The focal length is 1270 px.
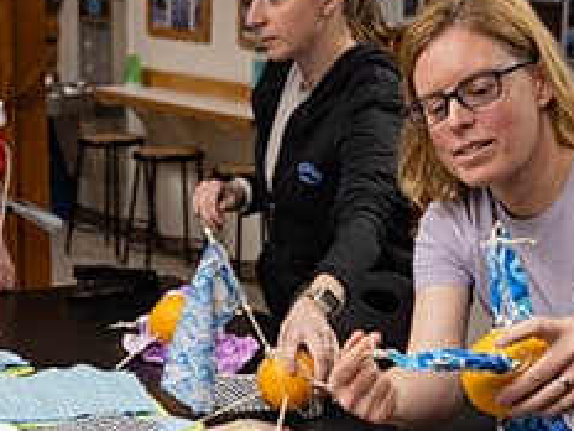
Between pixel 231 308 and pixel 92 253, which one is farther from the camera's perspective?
pixel 92 253

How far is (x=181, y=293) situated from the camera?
215 centimetres

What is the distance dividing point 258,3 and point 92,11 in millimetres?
4808

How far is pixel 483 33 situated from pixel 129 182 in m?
5.26

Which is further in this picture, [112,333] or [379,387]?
[112,333]

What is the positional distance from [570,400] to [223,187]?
138 centimetres

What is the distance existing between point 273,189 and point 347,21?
1.27 feet

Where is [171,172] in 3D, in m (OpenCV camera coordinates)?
(-0.61, -0.23, 6.74)

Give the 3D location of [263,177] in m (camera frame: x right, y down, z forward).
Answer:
(-0.06, -0.09, 2.89)

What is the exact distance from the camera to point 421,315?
6.58ft

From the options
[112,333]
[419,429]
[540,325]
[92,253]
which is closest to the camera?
[540,325]

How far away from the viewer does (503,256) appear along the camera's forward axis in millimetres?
1539

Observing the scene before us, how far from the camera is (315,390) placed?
1835 mm

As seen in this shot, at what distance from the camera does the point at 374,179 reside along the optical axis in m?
2.48

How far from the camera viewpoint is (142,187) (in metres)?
7.02

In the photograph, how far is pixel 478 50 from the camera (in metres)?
1.94

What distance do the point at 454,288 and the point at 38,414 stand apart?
670mm

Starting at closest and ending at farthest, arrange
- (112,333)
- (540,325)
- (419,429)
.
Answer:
(540,325), (419,429), (112,333)

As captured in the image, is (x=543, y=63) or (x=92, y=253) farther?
(x=92, y=253)

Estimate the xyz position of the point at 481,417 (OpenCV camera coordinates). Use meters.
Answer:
(0.27, 0.29, 1.89)

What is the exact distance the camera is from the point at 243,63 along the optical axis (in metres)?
6.22

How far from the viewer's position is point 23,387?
1.89 m

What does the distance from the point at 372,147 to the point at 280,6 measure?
39cm
